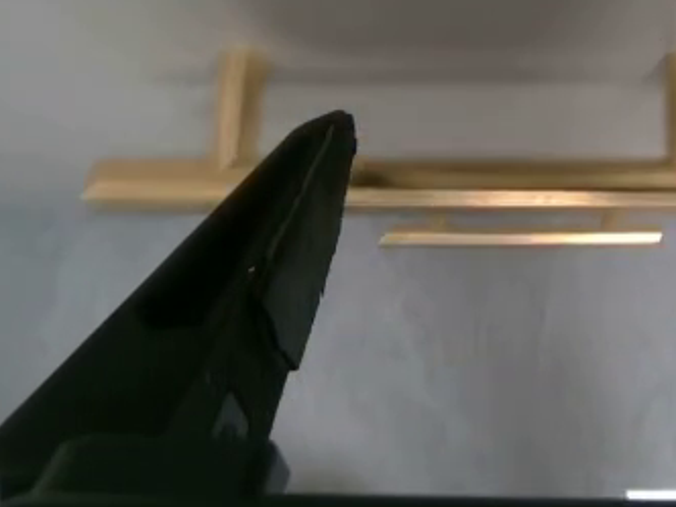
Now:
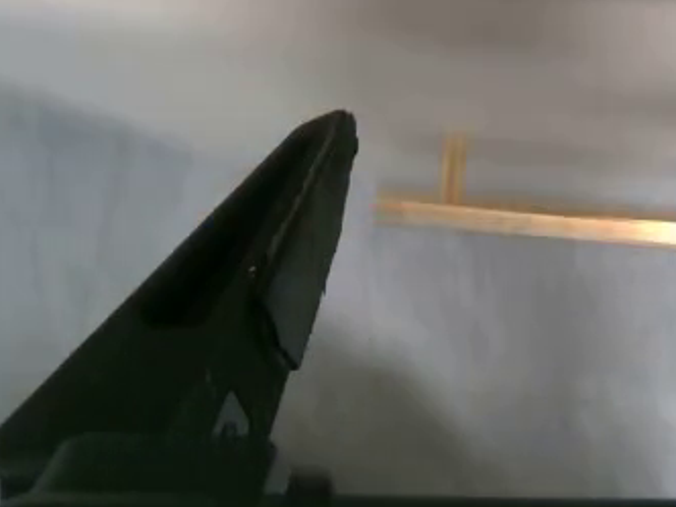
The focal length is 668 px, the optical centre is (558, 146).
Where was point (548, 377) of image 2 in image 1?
[516, 476]
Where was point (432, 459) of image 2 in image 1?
out of view
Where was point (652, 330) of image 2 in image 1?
[641, 406]
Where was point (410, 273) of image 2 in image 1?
[333, 359]
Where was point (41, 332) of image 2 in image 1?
out of view
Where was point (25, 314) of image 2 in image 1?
out of view
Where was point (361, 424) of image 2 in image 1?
out of view
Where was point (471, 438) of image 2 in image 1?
out of view
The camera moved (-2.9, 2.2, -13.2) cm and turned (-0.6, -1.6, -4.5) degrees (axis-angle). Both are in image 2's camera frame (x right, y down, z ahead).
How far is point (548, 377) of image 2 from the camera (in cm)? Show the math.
Same point in image 1: (516, 476)
Lens distortion: small
Corrected for the turn = (516, 476) rotated by (0.6, 1.6, 4.5) degrees = (510, 463)
Shift in y = 463 - 377 = 86 px
Pixels from centre = 463 - 146 = 317 px
Depth = (focal length * move down - pixels from centre * move ahead) / shift = (668 * 2.2 - 317 * (-13.2)) / 86 = (1469.6 - (-4184.4)) / 86 = 5654 / 86 = 65.7 cm
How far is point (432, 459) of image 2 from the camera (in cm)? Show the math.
Same point in image 1: out of view, so can't triangulate
Depth ≈ 65.8 cm
